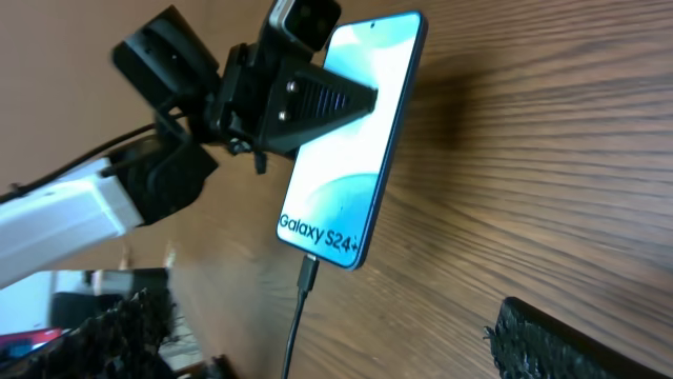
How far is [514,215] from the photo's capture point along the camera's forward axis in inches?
9.18

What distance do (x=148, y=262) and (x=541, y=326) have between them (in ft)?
3.193

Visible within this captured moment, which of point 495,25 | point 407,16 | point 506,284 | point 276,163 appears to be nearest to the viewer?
point 407,16

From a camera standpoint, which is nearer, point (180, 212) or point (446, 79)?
point (446, 79)

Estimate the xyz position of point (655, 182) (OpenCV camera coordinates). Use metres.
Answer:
(0.171, -0.002, 0.179)

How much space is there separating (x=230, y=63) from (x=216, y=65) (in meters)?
0.061

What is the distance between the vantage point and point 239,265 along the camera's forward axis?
574 millimetres

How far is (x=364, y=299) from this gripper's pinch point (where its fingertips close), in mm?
257

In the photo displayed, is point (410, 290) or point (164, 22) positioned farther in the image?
point (410, 290)

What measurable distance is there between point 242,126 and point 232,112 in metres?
0.012

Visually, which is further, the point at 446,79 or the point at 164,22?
the point at 446,79

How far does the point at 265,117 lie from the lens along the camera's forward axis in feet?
0.766

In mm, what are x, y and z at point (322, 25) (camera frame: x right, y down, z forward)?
(-8, -125, 263)

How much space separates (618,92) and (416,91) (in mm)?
148

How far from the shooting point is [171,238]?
909 millimetres

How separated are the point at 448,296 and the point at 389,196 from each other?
0.335 feet

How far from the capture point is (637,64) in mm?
188

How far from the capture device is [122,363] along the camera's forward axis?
79 mm

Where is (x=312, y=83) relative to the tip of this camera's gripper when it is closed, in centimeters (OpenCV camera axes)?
(-1.3, -10.2, 12.6)

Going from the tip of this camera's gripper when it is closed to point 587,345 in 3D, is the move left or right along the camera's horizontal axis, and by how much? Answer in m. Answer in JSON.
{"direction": "right", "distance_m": 0.049}

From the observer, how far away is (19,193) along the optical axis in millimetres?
268

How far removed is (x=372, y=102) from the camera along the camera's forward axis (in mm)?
207

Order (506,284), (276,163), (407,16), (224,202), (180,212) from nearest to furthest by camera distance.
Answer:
(407,16) < (506,284) < (276,163) < (224,202) < (180,212)

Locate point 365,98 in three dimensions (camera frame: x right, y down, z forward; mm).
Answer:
(19, -53, 204)

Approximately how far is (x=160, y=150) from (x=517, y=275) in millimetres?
283

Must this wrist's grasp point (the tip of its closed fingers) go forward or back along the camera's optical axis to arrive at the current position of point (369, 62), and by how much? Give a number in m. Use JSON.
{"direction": "forward", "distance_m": 0.122}

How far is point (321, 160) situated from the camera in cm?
22.5
